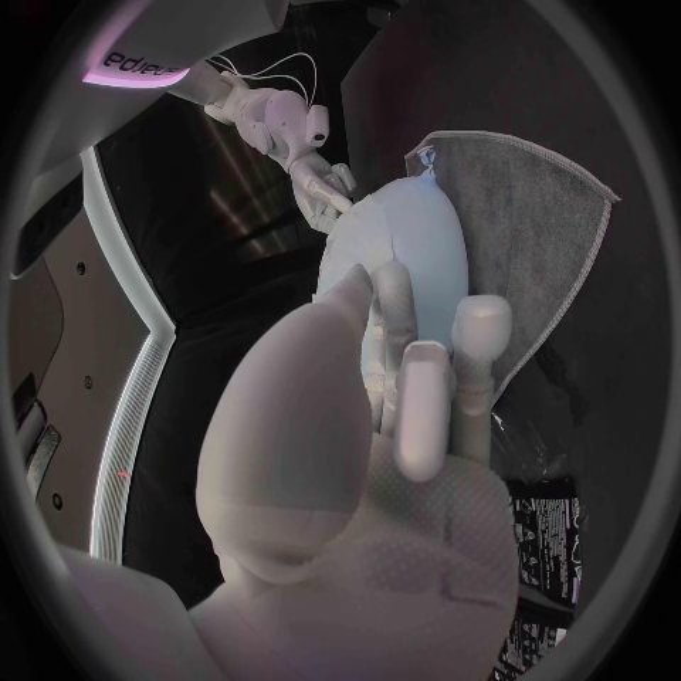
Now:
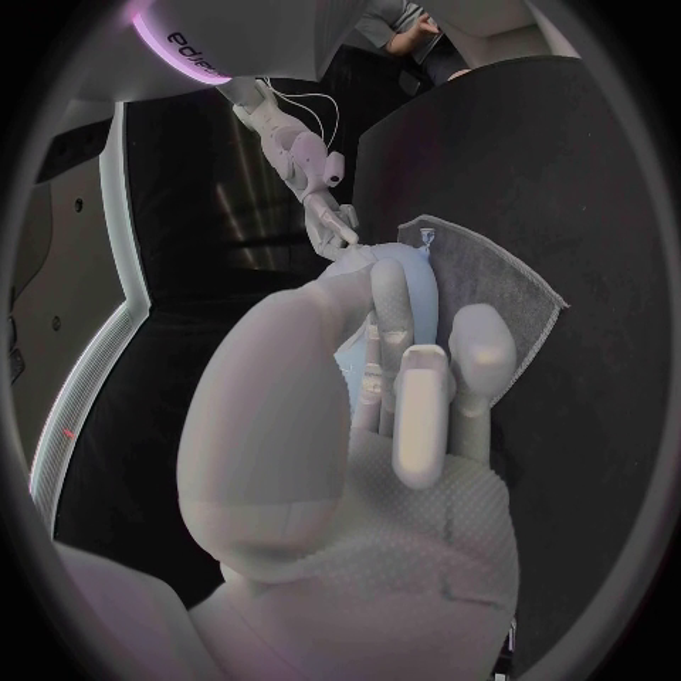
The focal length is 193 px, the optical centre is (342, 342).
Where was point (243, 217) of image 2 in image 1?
[243, 211]
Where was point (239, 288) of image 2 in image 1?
[255, 281]
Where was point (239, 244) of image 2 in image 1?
[245, 238]
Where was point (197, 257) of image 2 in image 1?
[208, 266]
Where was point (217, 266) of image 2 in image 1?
[229, 266]
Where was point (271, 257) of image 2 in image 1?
[279, 240]
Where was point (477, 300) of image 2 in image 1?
[515, 209]
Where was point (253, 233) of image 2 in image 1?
[256, 223]
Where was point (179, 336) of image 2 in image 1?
[208, 347]
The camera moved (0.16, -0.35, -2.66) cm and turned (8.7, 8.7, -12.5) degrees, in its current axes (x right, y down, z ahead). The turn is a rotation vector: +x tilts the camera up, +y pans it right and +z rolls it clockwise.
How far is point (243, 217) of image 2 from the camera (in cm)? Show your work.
Match in image 1: (243, 211)
Lens distortion: too large to triangulate
Depth ≈ 96.3 cm
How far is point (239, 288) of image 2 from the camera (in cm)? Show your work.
Match in image 1: (255, 281)
Lens distortion: too large to triangulate
Depth ≈ 123.1 cm
